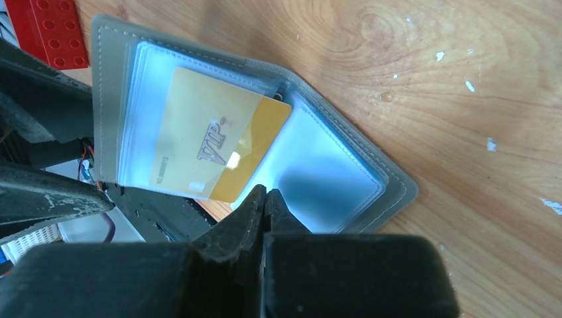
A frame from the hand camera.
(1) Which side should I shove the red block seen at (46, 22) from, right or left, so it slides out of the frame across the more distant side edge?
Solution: left
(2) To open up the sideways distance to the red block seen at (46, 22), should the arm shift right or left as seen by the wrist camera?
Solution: right
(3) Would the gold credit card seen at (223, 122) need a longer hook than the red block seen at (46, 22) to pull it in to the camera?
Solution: no
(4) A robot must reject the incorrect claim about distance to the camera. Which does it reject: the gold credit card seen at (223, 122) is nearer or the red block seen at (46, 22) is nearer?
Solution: the red block is nearer
